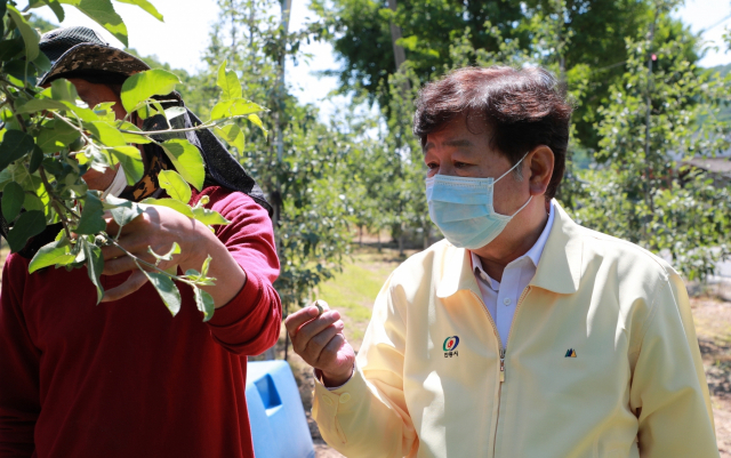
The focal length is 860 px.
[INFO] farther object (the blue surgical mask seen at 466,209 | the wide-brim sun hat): blue surgical mask
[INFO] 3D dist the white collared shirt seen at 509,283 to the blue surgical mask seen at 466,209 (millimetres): 118
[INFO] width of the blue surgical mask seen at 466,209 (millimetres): 154
